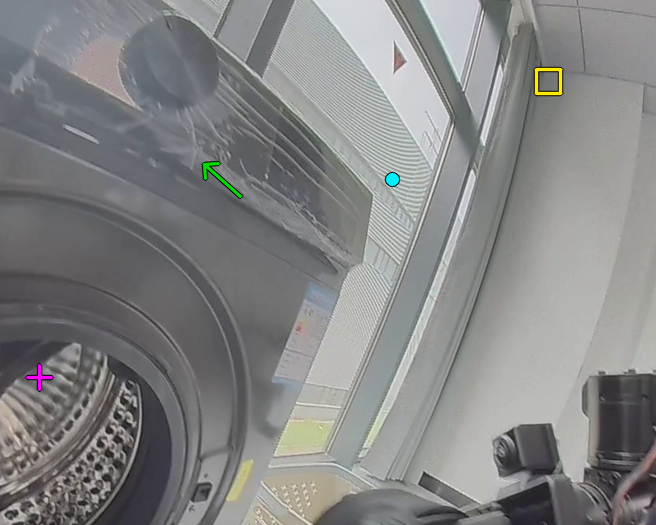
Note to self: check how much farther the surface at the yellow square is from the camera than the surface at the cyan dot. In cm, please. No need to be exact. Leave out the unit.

64

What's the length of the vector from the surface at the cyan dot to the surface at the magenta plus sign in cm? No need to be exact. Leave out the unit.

165

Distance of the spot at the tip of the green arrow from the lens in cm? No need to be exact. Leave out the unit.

28

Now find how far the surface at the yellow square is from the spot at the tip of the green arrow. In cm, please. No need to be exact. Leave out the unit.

291

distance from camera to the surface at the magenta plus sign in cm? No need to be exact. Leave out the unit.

46

